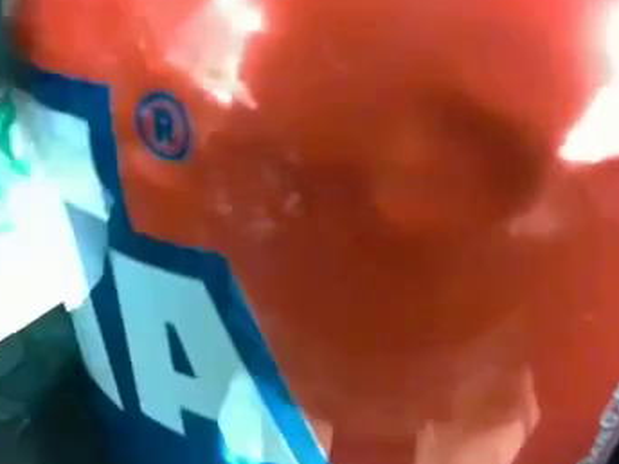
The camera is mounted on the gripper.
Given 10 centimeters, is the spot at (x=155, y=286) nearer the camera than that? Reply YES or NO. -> YES
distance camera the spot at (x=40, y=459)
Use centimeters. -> 6.2 centimeters
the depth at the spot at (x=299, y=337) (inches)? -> 2.2 inches
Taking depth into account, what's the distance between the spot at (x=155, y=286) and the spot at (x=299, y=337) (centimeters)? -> 1.5 centimeters
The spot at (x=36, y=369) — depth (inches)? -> 2.6 inches
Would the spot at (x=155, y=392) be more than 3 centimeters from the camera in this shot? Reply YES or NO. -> YES
